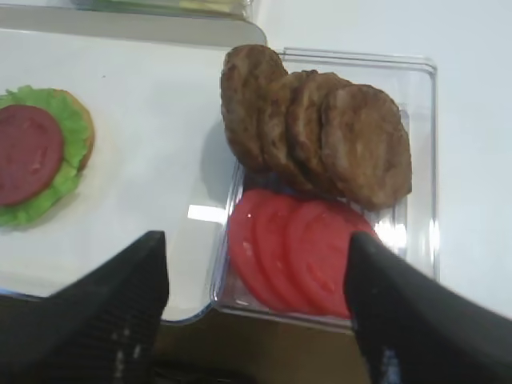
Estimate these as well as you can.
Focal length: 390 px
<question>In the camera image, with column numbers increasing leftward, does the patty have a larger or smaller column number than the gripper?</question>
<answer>Smaller.</answer>
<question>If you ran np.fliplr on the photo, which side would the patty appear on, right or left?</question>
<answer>Left.</answer>
